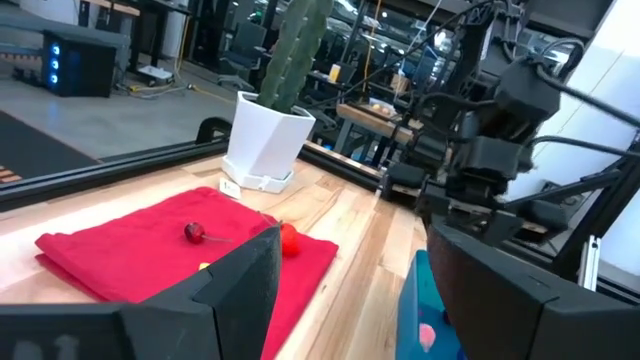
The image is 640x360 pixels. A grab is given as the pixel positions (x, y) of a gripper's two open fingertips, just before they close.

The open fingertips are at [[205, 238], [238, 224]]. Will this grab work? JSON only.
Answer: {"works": false, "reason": "finger_hits_object"}

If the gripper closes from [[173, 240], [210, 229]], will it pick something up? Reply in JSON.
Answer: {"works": true}

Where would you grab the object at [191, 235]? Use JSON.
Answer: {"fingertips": [[173, 232], [212, 239]]}

